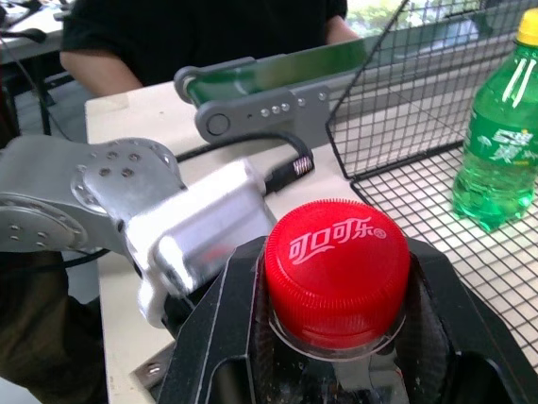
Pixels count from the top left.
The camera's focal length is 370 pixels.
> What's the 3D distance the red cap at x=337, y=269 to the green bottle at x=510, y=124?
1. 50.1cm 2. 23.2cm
2
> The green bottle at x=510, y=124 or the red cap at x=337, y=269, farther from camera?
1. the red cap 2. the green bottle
2
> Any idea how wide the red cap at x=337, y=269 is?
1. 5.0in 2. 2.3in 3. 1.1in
3
